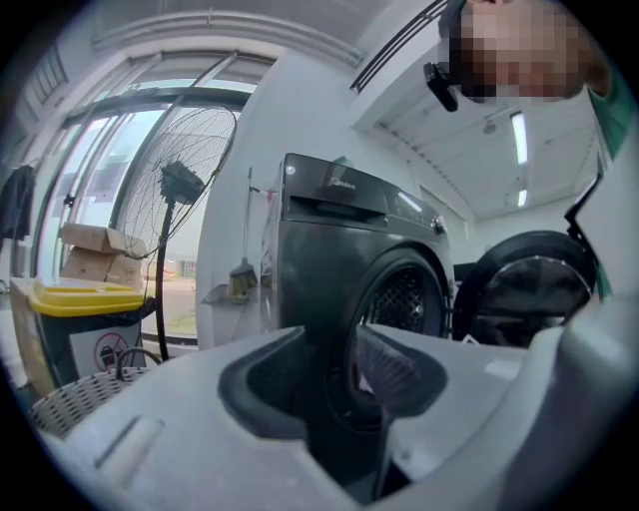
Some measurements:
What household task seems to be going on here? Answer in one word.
Laundry
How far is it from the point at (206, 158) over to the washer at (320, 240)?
1074 mm.
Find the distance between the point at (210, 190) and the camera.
753 mm.
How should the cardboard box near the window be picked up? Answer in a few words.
With support from underneath.
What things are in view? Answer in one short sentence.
There is a front-loading machine with its round door open, a fan, a bin with a yellow rim, a cardboard box, a woven basket, a broom and a person.
